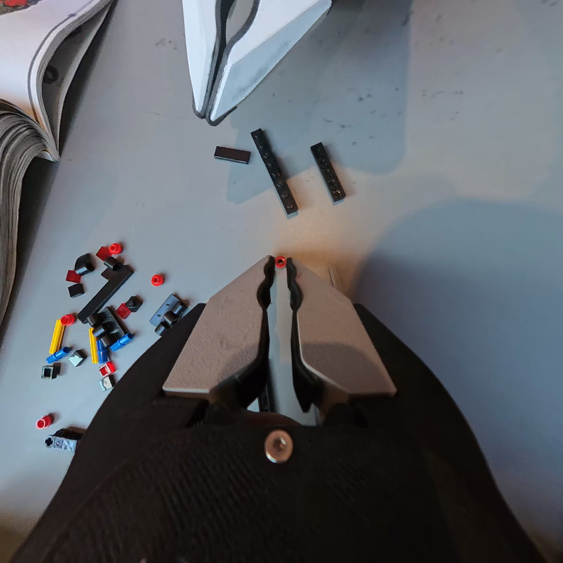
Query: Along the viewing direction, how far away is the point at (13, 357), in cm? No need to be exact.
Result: I'd estimate 17 centimetres.
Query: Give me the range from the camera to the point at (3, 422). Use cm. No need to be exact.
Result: About 16 centimetres.
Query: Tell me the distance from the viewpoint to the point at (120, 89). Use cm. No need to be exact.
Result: It's 18 centimetres away.
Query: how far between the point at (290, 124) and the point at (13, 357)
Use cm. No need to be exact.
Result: ~25 centimetres
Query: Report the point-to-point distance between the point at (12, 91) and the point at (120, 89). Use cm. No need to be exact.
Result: Straight line: 6 centimetres.
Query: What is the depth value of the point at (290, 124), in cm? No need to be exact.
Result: Roughly 16 centimetres from the viewpoint.
